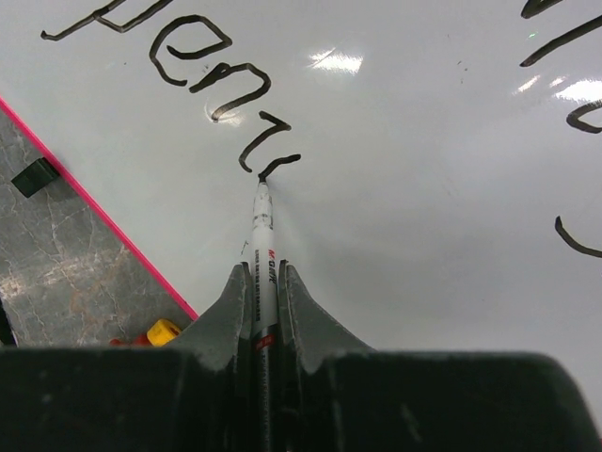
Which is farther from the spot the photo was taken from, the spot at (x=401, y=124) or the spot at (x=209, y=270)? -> spot at (x=209, y=270)
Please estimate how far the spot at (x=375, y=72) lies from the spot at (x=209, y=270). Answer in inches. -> 5.3
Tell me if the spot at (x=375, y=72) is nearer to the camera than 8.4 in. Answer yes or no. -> Yes.
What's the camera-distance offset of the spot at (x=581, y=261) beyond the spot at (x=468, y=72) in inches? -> 0.9
